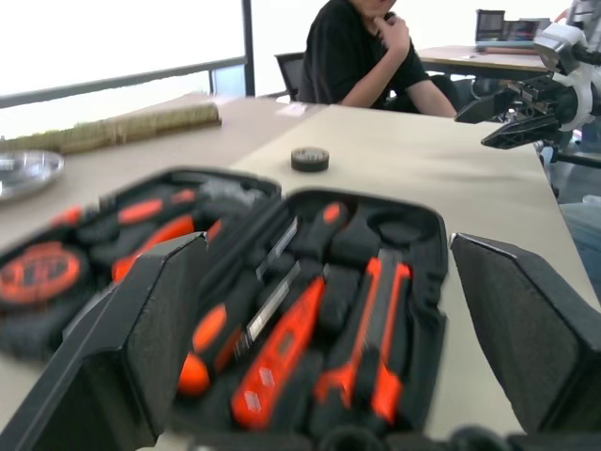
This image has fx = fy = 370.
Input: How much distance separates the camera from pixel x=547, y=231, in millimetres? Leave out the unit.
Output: 344
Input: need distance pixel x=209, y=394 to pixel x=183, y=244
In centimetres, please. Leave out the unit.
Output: 11.8
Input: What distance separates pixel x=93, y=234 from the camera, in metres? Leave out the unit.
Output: 0.284
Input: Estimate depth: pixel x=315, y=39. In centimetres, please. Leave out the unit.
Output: 102.5
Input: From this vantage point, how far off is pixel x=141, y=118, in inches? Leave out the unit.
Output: 23.1
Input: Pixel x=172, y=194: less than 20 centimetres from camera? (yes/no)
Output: no
